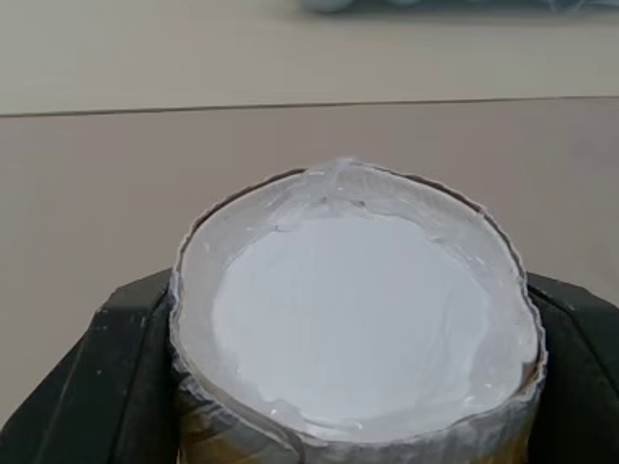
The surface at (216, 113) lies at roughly 30.2cm from the camera.
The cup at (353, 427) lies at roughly 6.9cm from the camera.
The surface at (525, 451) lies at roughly 8.1cm from the camera.
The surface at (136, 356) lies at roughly 7.2cm from the camera.
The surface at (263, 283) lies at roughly 8.7cm from the camera.
